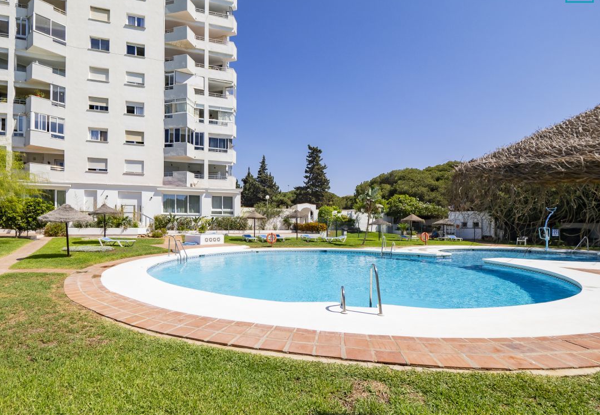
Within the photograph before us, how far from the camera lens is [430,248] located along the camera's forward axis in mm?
19969

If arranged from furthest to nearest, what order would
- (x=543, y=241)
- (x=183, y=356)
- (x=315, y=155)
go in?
(x=315, y=155)
(x=543, y=241)
(x=183, y=356)

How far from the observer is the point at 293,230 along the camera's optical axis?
30.5m

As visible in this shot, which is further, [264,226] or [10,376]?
[264,226]

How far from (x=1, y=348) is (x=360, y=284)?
9311 mm

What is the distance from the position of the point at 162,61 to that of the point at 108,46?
458 cm

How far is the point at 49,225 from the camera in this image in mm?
20715

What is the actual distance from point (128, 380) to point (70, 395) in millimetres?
497

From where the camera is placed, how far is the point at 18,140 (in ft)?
78.0

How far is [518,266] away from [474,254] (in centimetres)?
754

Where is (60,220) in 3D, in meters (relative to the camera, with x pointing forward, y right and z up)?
(12.15, -10.14, -0.58)

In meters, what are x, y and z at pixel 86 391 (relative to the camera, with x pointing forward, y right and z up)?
(2.73, -2.06, -1.78)

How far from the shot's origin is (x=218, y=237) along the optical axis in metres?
19.7

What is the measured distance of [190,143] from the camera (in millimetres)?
28761

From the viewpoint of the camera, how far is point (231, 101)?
31007mm

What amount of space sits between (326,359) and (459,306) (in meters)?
6.48

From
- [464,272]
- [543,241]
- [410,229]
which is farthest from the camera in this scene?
[410,229]

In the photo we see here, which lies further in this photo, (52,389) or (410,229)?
(410,229)

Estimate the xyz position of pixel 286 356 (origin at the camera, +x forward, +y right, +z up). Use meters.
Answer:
(3.69, -0.18, -1.85)

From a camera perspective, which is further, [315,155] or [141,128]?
[315,155]

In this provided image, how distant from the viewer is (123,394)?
2.71 m

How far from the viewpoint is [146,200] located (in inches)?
1029

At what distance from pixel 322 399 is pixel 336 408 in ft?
0.55
